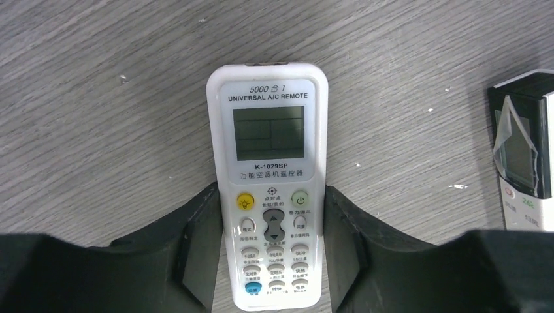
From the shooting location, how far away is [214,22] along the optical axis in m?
0.12

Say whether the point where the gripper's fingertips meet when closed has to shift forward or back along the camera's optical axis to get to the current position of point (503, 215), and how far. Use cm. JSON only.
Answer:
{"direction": "forward", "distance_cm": 1.8}

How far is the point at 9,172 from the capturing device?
0.14 meters

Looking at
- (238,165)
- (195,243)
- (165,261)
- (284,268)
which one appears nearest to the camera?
(165,261)

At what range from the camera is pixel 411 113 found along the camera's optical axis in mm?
141

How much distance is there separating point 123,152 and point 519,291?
0.15 m

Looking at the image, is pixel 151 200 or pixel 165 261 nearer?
pixel 165 261

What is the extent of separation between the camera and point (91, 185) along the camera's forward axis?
0.15 metres

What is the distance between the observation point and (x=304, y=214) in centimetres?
13.1

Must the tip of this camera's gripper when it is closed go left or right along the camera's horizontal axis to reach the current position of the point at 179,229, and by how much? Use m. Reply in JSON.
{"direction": "left", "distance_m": 0.027}

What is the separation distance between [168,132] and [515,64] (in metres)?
0.17

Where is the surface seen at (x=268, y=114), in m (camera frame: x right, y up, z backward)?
(-0.004, 0.017, -0.113)

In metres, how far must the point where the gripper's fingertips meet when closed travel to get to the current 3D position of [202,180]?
0.04

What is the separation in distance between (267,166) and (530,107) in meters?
0.11

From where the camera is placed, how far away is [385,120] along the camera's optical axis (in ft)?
0.46

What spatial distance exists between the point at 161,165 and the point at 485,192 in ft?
0.59

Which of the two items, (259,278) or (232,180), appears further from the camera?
(259,278)

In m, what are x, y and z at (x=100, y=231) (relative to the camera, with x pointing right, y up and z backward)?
(-0.100, -0.042, -0.159)

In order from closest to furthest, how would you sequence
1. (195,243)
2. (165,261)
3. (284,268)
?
(165,261) → (195,243) → (284,268)

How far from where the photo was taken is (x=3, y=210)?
15.0 centimetres

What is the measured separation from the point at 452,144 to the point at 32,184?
0.22 m

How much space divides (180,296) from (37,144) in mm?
116

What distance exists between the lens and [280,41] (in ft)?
0.41

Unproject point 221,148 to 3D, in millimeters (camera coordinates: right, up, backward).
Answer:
(-23, 4, -118)

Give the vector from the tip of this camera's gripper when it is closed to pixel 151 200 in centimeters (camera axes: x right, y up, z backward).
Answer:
(-6.5, -0.5, -0.3)

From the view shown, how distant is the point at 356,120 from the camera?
141 millimetres
